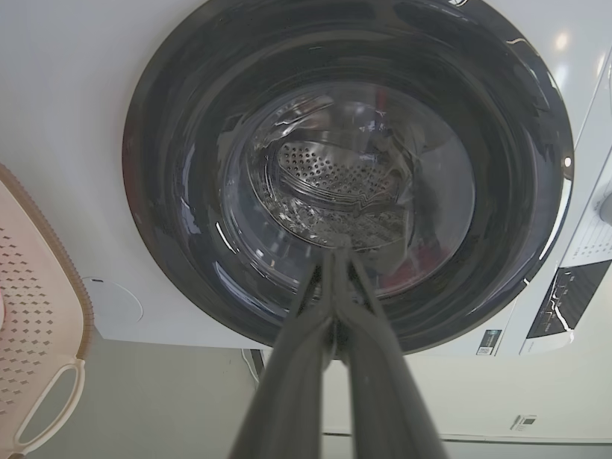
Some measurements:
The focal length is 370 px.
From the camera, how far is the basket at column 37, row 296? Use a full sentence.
The estimated depth of the basket at column 37, row 296 from the camera is 51.4 centimeters.

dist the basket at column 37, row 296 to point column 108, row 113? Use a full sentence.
As the crow flies, the basket at column 37, row 296 to point column 108, row 113 is 26.5 centimeters.

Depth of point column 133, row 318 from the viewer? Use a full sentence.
The distance between the lens and point column 133, row 318 is 68.9 centimeters.

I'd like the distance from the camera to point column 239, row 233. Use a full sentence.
The distance from the camera to point column 239, row 233 is 52.7 centimeters.

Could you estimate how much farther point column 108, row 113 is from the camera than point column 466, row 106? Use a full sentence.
The extra depth of point column 108, row 113 over point column 466, row 106 is 10.7 centimeters.

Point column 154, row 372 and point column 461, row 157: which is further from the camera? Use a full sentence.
Looking at point column 154, row 372 and point column 461, row 157, the one further back is point column 154, row 372.

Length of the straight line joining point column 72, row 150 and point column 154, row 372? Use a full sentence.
The distance separating point column 72, row 150 and point column 154, row 372 is roughly 67.9 centimeters.

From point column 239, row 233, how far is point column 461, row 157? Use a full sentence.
The distance from point column 239, row 233 to point column 461, row 157 is 31.1 centimeters.

